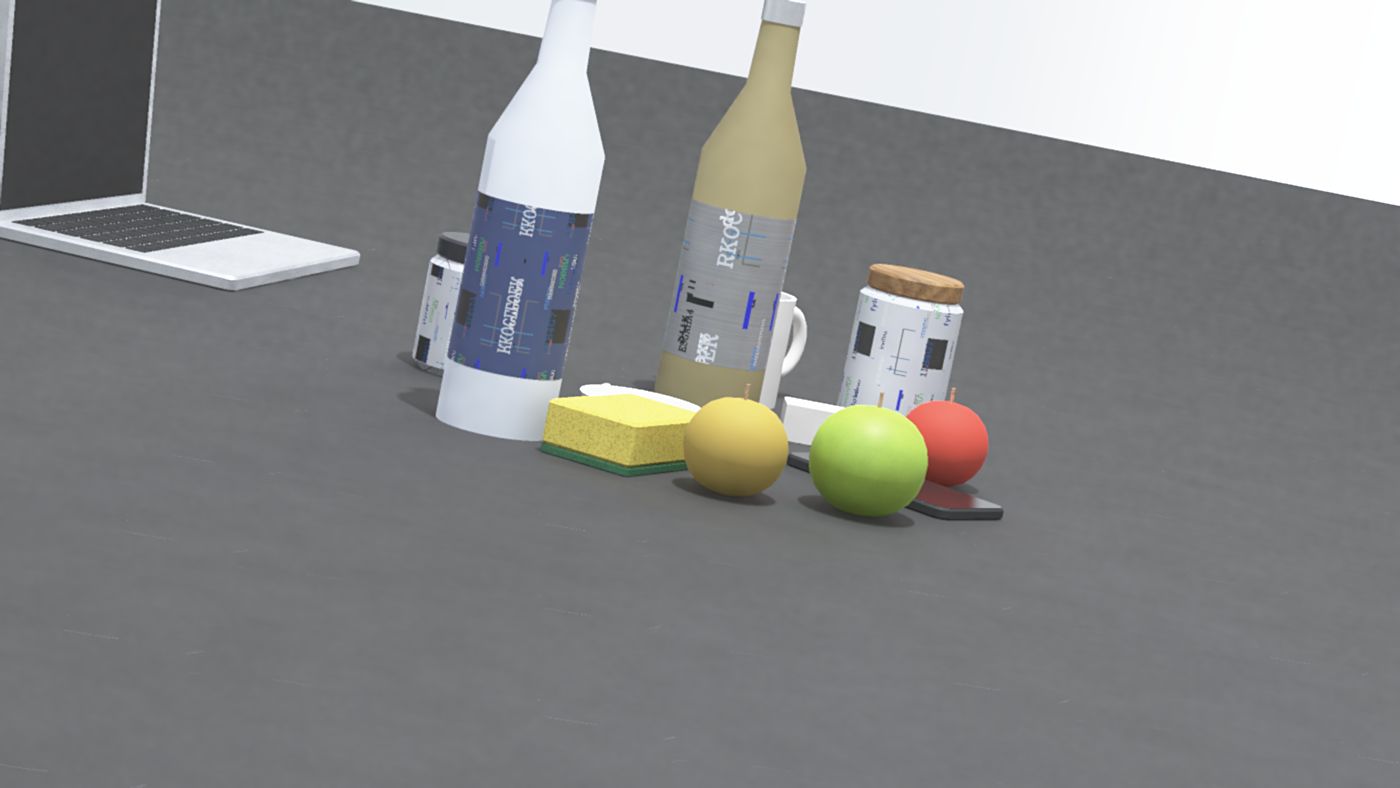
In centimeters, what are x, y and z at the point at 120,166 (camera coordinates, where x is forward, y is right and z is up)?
(277.7, -48.4, 19.0)

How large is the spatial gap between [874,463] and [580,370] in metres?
0.453

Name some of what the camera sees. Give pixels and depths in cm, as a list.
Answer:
- bottle [739,230]: 233.9 cm
- laptop [101,154]: 273.5 cm

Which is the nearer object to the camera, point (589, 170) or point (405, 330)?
point (589, 170)

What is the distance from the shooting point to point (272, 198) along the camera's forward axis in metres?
3.151

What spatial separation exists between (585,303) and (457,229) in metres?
0.381

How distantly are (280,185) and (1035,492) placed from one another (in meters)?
1.170

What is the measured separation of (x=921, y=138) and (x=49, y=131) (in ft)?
11.288

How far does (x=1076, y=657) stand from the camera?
181.3 centimetres

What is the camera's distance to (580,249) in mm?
2132

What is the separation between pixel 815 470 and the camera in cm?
209.4

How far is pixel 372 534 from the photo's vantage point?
176.8 centimetres

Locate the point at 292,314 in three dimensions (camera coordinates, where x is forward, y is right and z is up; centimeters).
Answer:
(246.7, -30.2, 5.9)

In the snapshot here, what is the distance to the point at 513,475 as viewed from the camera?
2.012m

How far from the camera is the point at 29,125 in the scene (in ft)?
8.493

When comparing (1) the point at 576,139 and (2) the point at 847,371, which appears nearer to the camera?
(1) the point at 576,139

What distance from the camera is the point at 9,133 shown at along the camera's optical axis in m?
2.554
